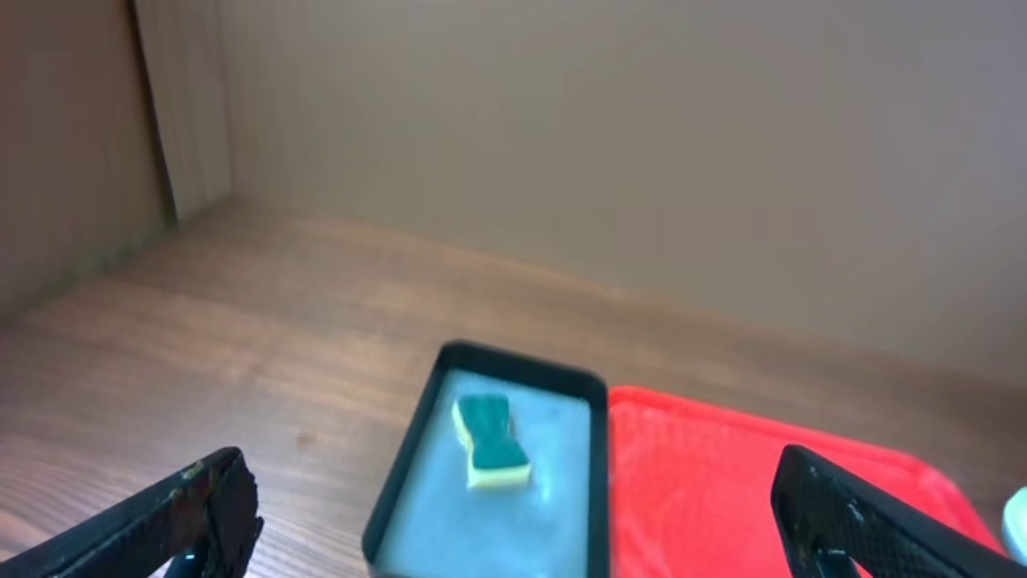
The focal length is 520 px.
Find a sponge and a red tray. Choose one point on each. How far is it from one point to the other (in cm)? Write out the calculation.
Sponge: pixel (498, 458), depth ≈ 46.6 cm
Red tray: pixel (697, 450), depth ≈ 55.5 cm
Difference across the image ≈ 21.1 cm
Depth difference = 55.5 − 46.6 = 8.9 cm
Distance = √(difference across the image² + depth difference²) = √(21.1² + 8.9²) = 22.9 cm
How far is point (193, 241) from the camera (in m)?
0.716
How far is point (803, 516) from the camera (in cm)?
8.6
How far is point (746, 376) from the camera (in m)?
0.683
